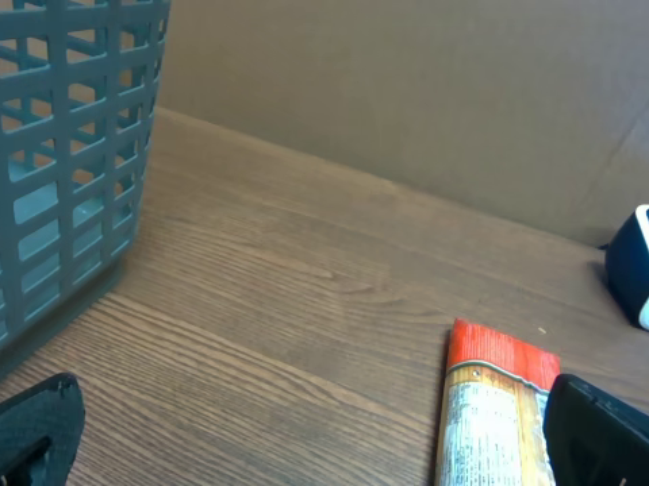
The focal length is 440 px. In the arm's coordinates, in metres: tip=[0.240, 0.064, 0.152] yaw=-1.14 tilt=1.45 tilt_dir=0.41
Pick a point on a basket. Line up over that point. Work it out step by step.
Basket: at (15, 81)
Spot straight below the gripper: below the picture
Gap right in the picture: about -0.122 m
Gap up in the picture: about 0.117 m
Picture right, in the arm's axes = (cos(yaw), sin(yaw)) = (cos(-1.14), sin(-1.14)) = (0.418, -0.909)
Picture up, in the arm's axes = (-sin(yaw), cos(yaw)) = (0.909, 0.418)
Move = gap right * picture right + gap up * picture up = -0.122 * (0.418, -0.909) + 0.117 * (0.909, 0.418) = (0.055, 0.160) m
Target = tip + move = (0.240, 0.064) + (0.055, 0.160) = (0.295, 0.224) m
Length of the move = sqrt(0.055^2 + 0.160^2) = 0.169 m
Lined up before the move (within 0.02 m)? 0.169 >= 0.02, so no
